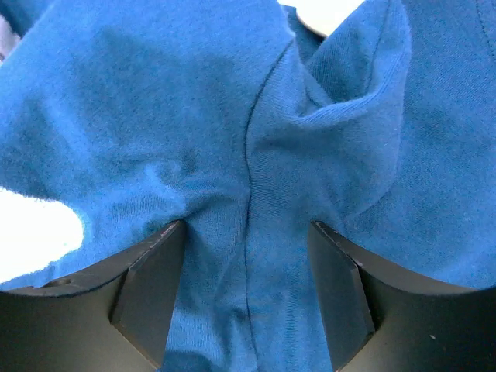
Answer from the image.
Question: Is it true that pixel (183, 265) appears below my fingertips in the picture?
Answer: yes

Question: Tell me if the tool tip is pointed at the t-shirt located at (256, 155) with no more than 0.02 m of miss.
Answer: no

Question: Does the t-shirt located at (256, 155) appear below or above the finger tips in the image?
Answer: above

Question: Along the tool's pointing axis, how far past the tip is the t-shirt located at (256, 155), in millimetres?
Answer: 9

